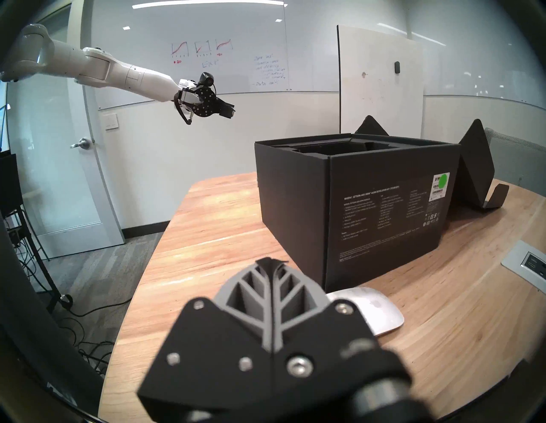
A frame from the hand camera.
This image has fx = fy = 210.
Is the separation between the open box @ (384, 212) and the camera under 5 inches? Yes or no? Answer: no
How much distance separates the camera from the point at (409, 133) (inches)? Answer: about 84.9 inches
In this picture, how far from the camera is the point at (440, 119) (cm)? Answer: about 205.2 centimeters
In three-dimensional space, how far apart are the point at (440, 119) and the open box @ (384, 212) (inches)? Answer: about 109.6 inches
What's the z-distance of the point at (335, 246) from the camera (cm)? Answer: about 19.8 centimeters
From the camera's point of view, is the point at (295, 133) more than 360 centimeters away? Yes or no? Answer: no
